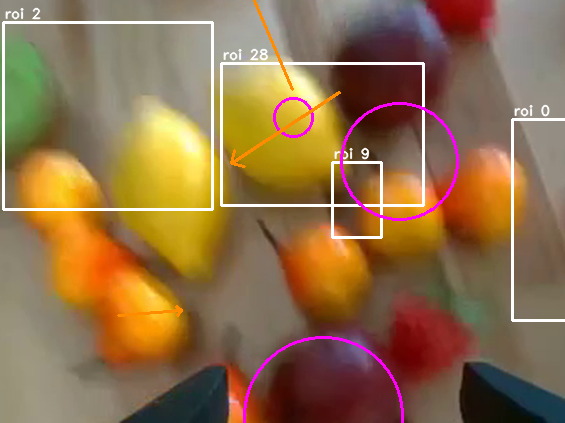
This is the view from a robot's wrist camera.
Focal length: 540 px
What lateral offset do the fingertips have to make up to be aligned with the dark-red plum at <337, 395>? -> left: 0.1 centimeters
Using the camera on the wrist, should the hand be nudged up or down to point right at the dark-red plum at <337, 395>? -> down
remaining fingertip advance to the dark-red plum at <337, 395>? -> 4.6 centimeters
